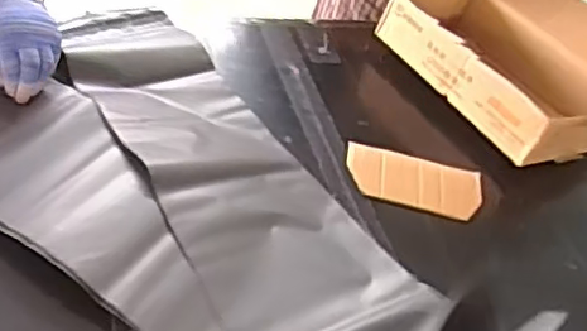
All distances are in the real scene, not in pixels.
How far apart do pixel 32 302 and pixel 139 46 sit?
0.411m

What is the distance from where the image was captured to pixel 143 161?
2.645ft

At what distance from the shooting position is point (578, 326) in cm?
88.8

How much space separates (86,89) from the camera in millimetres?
912

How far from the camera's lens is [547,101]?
1.124m

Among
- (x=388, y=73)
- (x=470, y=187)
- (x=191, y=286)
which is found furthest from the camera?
(x=388, y=73)

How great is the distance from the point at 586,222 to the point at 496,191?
0.129m

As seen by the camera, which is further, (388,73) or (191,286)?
(388,73)

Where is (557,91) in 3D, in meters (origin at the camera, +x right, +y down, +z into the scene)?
(0.352, -0.106, 1.104)

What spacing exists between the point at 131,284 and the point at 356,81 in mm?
548

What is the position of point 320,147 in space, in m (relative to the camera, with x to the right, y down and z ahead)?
(0.029, -0.024, 0.954)

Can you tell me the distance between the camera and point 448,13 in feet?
4.027

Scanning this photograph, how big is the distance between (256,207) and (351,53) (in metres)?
0.390

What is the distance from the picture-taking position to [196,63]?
3.321 feet

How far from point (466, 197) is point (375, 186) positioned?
108 mm

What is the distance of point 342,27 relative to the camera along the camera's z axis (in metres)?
1.150

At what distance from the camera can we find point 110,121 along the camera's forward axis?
85.3cm

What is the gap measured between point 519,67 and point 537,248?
30.3cm

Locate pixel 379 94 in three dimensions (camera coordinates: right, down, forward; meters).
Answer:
(0.120, -0.107, 1.129)

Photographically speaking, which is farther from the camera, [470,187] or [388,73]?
[388,73]

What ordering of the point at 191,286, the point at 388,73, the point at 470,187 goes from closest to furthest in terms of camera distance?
1. the point at 191,286
2. the point at 470,187
3. the point at 388,73

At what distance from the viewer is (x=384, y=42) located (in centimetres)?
112.0
